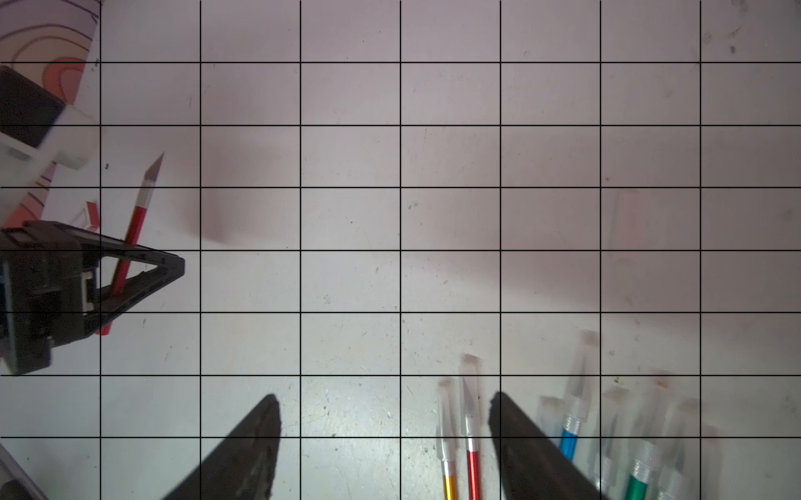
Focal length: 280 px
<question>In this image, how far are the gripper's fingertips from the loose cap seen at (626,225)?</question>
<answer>187 millimetres</answer>
